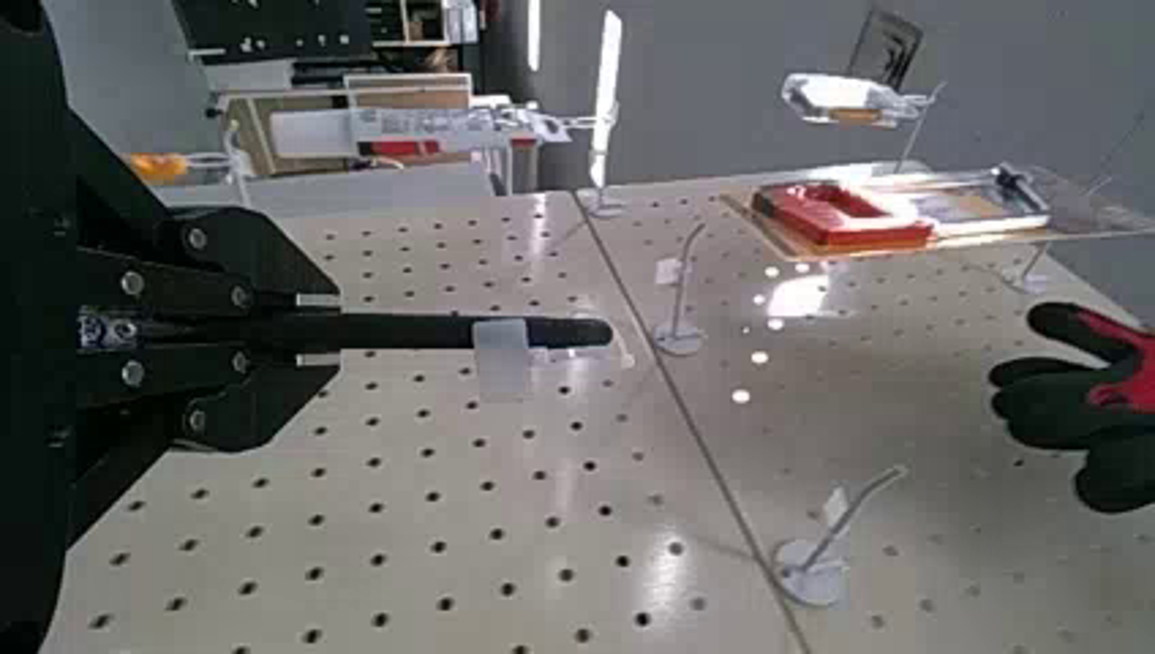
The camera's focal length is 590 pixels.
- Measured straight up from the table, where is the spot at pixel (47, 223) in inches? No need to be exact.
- Its height is 9 inches.
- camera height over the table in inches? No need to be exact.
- It's 11 inches up.
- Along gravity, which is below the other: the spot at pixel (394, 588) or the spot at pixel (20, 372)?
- The spot at pixel (394, 588) is lower.
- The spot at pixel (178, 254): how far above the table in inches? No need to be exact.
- It's 9 inches up.
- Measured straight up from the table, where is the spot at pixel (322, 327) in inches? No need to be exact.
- It's 7 inches up.
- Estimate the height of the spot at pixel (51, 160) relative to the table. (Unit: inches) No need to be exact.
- It's 10 inches up.
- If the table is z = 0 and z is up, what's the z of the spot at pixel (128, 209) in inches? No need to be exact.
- Its height is 9 inches.
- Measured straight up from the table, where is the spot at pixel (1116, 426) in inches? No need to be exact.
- Its height is 4 inches.
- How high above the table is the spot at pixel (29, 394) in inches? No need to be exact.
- It's 9 inches up.
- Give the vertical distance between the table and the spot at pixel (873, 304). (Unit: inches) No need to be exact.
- It's 0 inches up.
